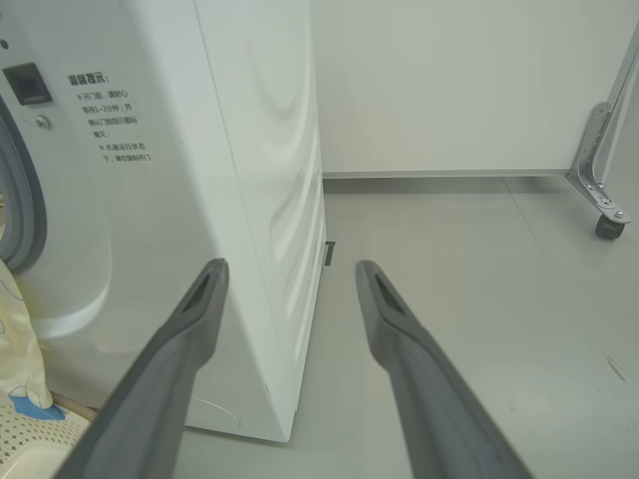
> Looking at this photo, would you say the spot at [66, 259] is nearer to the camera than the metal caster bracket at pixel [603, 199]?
yep
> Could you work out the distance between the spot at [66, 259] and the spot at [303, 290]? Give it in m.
0.321 m
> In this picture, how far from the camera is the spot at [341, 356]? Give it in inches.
21.7 in
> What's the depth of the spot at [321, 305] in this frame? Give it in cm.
65.0 cm
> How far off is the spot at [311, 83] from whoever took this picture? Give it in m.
0.531 m
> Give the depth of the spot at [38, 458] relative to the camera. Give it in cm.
39.4 cm
